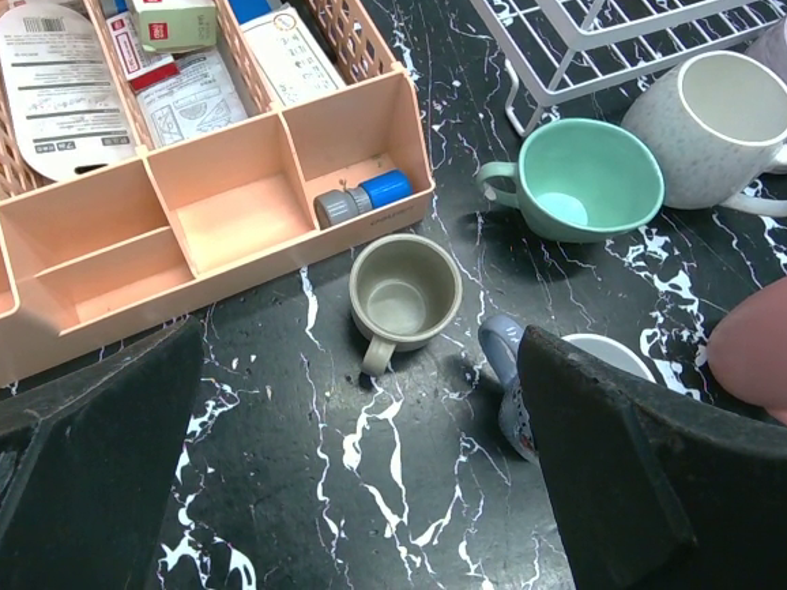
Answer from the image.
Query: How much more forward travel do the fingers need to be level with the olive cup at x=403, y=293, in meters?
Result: 0.134 m.
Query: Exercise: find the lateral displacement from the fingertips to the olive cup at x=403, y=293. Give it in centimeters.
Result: 2.7 cm to the right.
